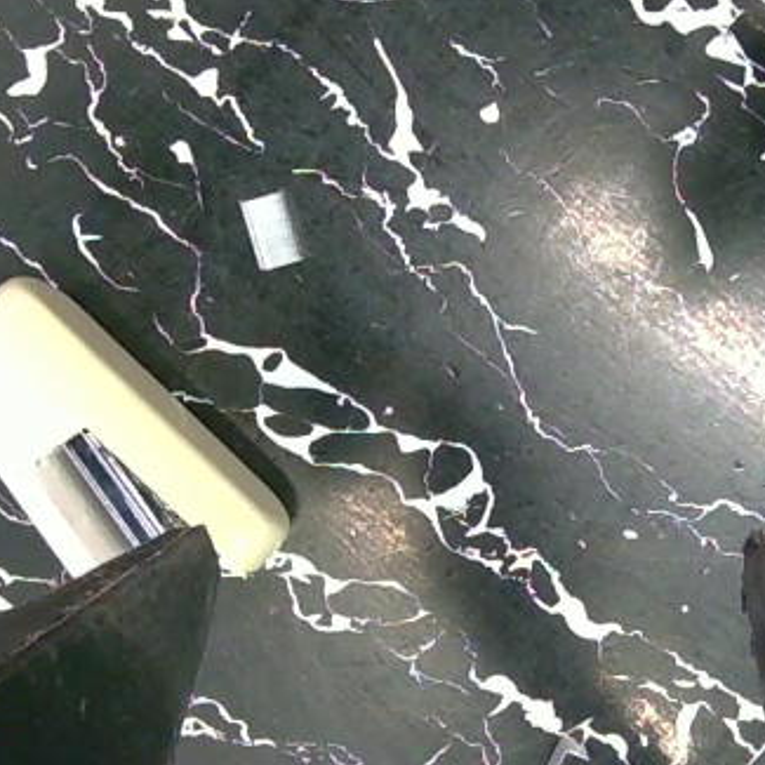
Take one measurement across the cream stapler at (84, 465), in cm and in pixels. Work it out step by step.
Real size ≈ 5.1 cm
Endpoints: (30, 520), (163, 386)
Apparent size = √((163 − 30)² + (520 − 386)²) = 189 px
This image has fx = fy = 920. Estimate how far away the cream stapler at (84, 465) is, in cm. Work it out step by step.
Depth = focal length × real size / apparent size = 920 × 5.1 / 189 = 24.8 cm
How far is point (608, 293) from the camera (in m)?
0.28
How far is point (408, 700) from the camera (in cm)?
29.1
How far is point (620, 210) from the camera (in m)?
0.27
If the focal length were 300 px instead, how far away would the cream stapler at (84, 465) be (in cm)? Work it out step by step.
Depth = focal length × real size / apparent size = 300 × 5.1 / 189 = 8.1 cm
